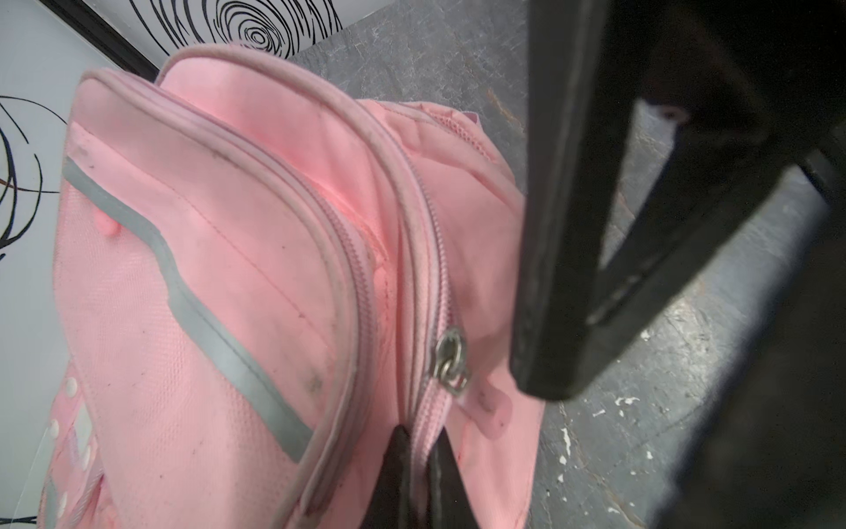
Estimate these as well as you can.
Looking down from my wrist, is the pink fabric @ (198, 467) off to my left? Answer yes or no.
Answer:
Yes
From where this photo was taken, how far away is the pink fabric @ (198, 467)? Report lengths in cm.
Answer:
9.9cm
